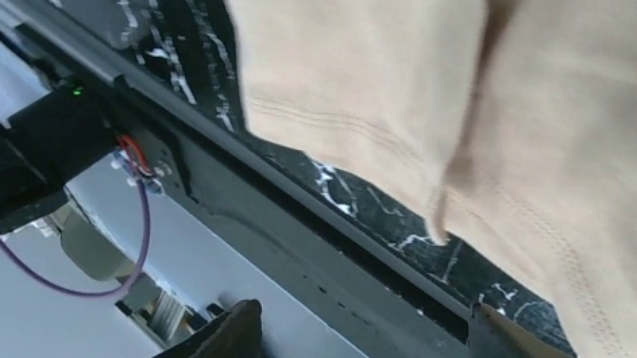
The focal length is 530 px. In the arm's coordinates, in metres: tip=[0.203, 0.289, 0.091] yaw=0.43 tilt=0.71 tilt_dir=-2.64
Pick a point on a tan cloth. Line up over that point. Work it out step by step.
Tan cloth: at (564, 84)
Spot straight below the gripper: (507, 160)
Gap right in the image ≈ 0.011 m
Gap up in the image ≈ 0.037 m
Image right, in the arm's axes = (cos(yaw), sin(yaw)) = (cos(0.43), sin(0.43)) = (0.909, 0.417)
Image up, in the arm's axes = (-sin(yaw), cos(yaw)) = (-0.417, 0.909)
Move = gap right × image right + gap up × image up = 0.011 × (0.909, 0.417) + 0.037 × (-0.417, 0.909) = (-0.005, 0.038) m
Goal = tip + move = (0.203, 0.289) + (-0.005, 0.038) = (0.198, 0.327) m
Length of the move = √((-0.005)² + 0.038²) = 0.038 m
Lined up to begin with (within 0.02 m)? 0.038 ≥ 0.02, so no
